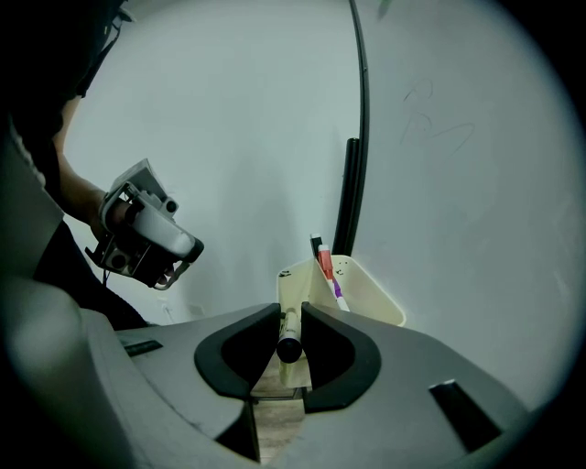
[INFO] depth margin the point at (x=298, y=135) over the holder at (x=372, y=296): 38.4 cm
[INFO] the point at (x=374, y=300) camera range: 11.9 cm
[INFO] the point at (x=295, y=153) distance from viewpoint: 53.1 cm
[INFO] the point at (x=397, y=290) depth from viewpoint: 9.8 cm
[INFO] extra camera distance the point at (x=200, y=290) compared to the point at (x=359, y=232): 48.0 cm
